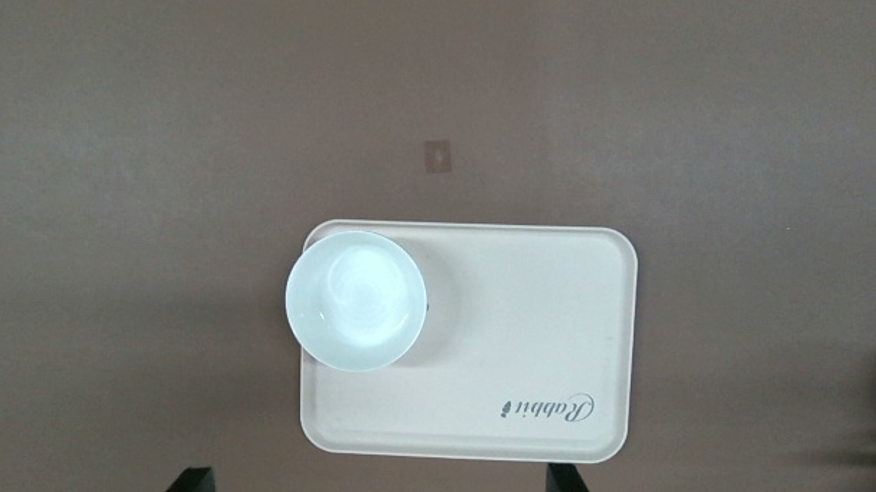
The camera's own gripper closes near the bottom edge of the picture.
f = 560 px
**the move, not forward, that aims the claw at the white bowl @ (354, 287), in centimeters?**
5 centimeters to the left, 1 centimeter up

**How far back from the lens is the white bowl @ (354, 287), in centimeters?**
51 centimeters

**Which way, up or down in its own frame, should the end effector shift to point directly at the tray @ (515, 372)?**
down

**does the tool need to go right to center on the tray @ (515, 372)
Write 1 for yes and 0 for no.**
1

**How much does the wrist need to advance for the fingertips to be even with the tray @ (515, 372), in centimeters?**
35 centimeters

